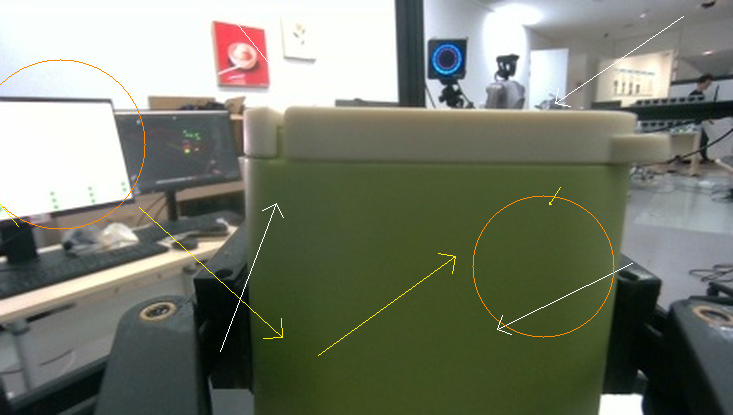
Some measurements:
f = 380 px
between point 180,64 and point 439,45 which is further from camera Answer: Point 180,64.
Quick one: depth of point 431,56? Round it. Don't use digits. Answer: One hundred twenty-three centimetres.
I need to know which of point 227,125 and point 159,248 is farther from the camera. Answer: Point 227,125.
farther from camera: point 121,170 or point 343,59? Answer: Point 343,59.
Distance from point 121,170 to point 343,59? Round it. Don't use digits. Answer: Two hundred ninety-seven centimetres.
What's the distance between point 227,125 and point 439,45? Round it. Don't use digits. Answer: Ninety-seven centimetres.
